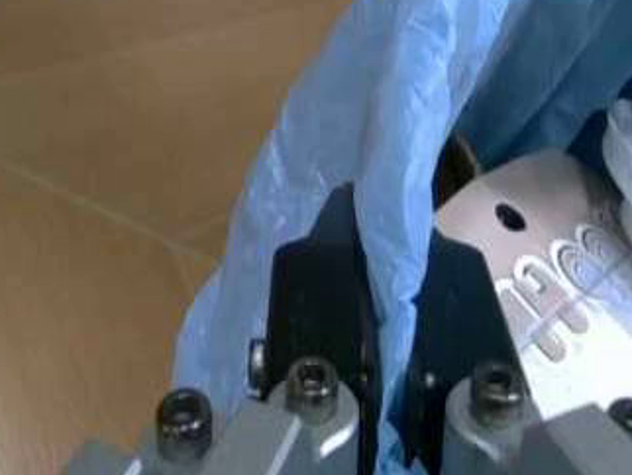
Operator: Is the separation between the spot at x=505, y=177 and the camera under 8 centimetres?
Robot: no
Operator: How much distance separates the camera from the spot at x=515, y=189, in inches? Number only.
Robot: 6
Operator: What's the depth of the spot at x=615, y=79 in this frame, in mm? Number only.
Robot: 152
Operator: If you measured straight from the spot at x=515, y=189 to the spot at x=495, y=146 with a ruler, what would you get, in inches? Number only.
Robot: 1
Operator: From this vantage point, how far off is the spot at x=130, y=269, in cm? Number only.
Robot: 43
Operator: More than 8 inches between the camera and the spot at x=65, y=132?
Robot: yes
